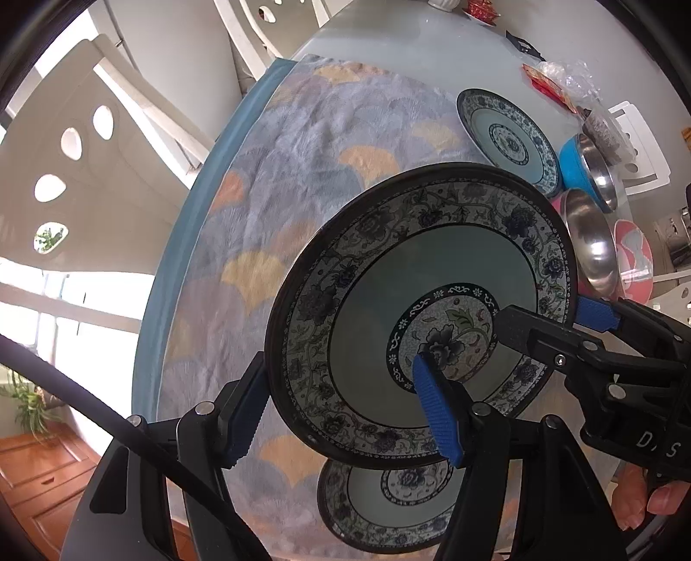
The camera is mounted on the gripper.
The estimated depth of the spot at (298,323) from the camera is 0.104 m.
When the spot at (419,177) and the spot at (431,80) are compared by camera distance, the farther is the spot at (431,80).
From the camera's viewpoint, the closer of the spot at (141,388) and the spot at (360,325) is the spot at (360,325).
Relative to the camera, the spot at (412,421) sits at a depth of 0.130 m.
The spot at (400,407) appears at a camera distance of 0.130 m.
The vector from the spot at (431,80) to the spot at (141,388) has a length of 0.453 m.
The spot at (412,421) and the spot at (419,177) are 0.121 m apart.
